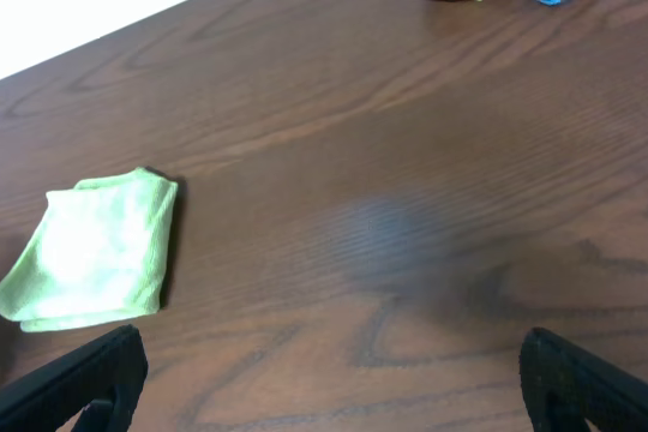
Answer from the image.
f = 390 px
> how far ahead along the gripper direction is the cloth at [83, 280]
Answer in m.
0.212 m
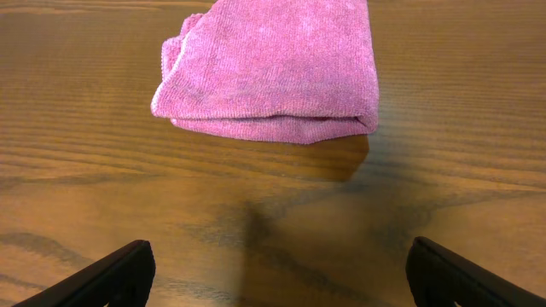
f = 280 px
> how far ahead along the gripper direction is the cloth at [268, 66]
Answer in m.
0.126 m
